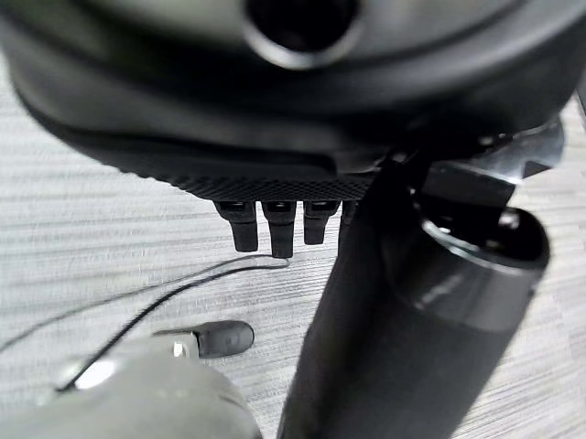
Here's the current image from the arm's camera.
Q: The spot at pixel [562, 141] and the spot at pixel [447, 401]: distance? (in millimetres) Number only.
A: 66
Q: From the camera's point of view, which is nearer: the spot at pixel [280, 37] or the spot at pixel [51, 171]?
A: spot at pixel [280, 37]
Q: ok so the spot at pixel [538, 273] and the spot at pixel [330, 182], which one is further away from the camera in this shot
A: spot at pixel [330, 182]
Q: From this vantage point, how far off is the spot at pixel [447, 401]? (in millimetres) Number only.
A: 67
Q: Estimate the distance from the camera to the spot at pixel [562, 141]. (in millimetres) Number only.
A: 63
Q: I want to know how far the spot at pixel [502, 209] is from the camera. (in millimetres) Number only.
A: 65
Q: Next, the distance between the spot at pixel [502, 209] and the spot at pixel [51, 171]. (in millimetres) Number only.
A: 742
